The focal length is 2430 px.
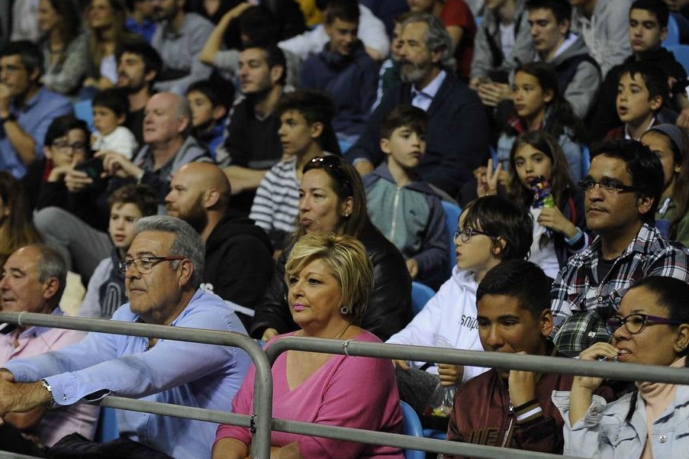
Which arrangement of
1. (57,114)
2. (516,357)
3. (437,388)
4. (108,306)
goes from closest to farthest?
(516,357) → (437,388) → (108,306) → (57,114)

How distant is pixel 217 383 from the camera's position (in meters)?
7.52

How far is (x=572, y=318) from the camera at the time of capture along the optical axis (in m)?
7.24

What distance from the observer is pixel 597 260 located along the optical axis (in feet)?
26.0

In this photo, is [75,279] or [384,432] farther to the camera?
[75,279]

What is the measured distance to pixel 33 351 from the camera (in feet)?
28.6

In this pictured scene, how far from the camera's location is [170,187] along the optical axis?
10872mm

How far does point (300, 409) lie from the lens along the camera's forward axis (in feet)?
21.6

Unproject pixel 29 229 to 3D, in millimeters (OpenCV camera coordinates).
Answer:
(-1440, 0, 11088)

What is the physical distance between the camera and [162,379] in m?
7.01

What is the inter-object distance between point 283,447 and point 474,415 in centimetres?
53

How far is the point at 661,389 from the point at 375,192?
457cm

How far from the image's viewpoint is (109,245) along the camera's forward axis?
11672 millimetres

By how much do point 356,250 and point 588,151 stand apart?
12.6ft

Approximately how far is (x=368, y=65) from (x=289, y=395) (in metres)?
7.25

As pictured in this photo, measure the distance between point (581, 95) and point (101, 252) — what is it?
2428mm

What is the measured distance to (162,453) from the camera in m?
7.42

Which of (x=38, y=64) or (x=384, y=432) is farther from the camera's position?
(x=38, y=64)

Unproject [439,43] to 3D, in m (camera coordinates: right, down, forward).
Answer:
(0.48, -0.93, 12.21)

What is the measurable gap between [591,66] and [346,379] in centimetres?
555

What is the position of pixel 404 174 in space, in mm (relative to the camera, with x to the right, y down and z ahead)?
(263, -240, 10614)

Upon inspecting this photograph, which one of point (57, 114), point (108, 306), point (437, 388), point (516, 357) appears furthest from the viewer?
point (57, 114)

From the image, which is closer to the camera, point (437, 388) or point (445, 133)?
point (437, 388)
